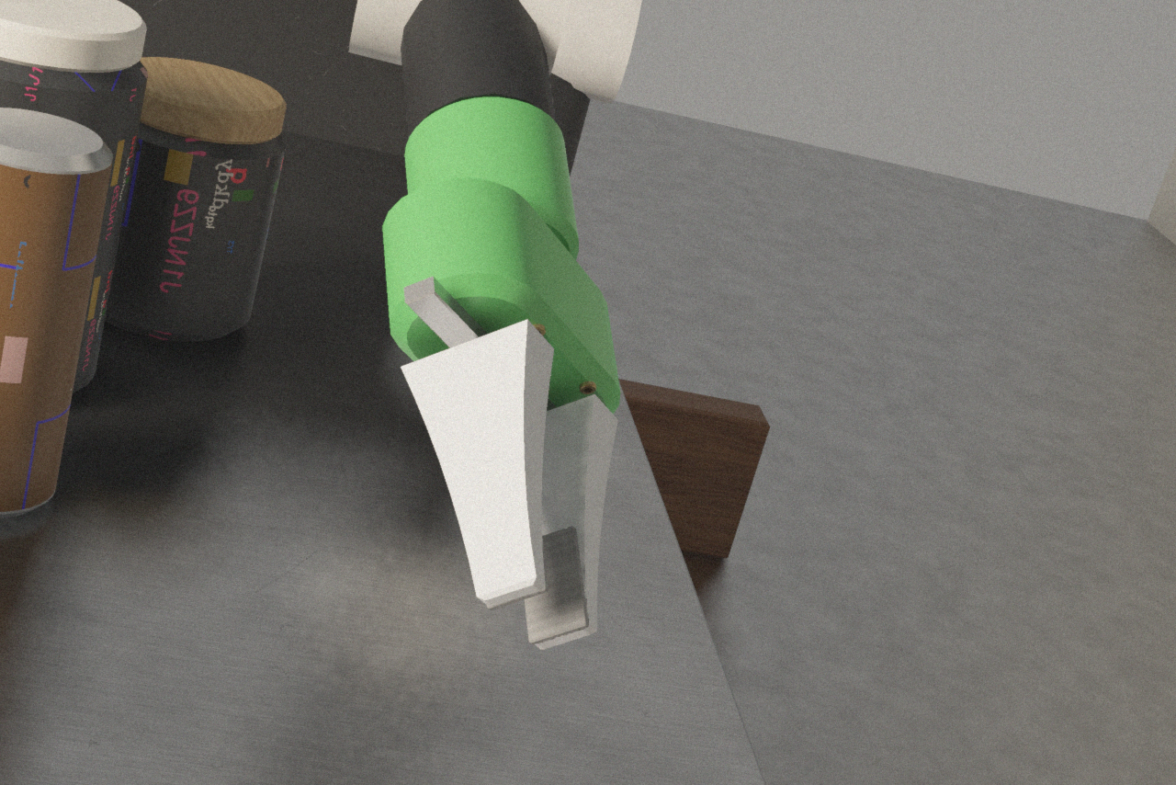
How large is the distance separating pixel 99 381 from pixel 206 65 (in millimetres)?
164

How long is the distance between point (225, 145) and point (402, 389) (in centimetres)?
13.4

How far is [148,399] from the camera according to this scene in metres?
0.790

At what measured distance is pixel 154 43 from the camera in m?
1.159

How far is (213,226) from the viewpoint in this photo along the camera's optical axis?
0.829 m

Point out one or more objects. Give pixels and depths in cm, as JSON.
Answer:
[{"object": "jar", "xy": [197, 202], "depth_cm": 82.1}]

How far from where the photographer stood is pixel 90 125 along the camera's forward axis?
27.97 inches

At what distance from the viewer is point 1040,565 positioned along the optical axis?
10.126ft

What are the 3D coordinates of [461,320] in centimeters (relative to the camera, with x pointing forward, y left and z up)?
(52.0, 3.4, 1.9)

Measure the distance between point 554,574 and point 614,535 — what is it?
25.6 cm

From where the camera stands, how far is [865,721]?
247.4 centimetres

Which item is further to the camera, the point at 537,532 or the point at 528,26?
the point at 528,26

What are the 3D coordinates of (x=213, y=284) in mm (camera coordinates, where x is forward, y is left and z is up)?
(842, 163, 47)

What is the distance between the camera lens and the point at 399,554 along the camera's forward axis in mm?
723

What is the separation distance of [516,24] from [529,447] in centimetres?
16.1

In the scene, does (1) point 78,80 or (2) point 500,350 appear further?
(1) point 78,80

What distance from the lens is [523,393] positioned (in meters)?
0.515

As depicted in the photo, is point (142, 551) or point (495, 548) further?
point (142, 551)
